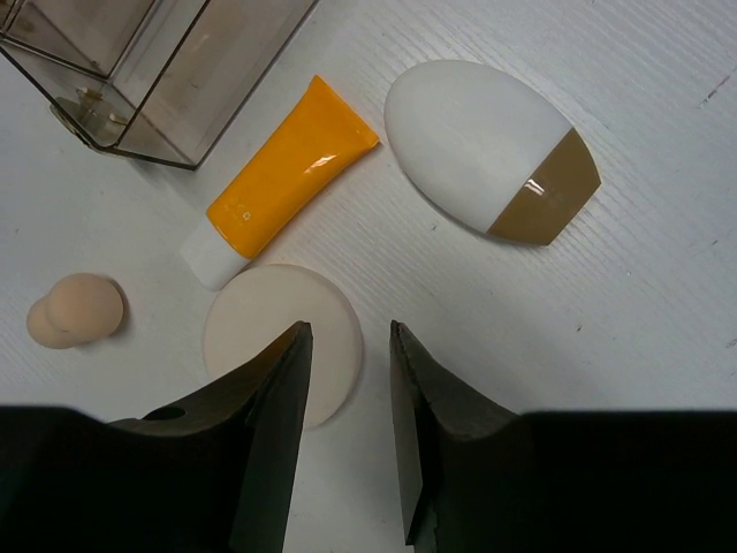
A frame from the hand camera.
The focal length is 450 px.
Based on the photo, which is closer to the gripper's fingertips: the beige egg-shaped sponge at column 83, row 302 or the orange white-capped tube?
the orange white-capped tube
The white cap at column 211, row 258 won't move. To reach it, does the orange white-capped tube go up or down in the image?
down
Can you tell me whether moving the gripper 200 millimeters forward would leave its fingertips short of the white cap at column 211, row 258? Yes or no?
no
